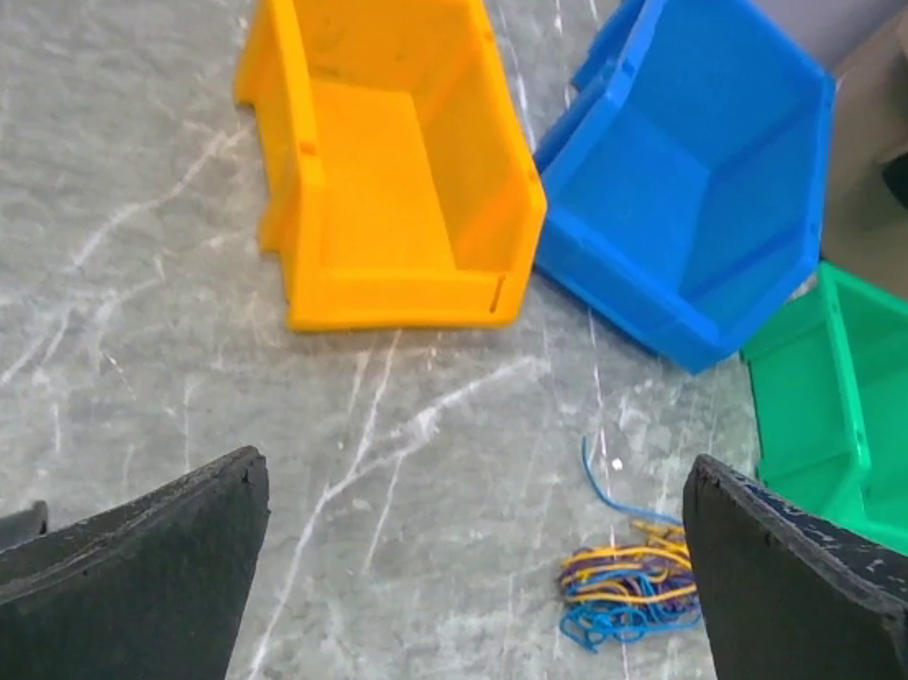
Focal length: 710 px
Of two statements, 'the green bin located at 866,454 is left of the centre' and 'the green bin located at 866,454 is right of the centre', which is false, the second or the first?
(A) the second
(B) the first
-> (B)
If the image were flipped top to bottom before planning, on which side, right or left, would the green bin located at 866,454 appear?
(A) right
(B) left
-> (A)
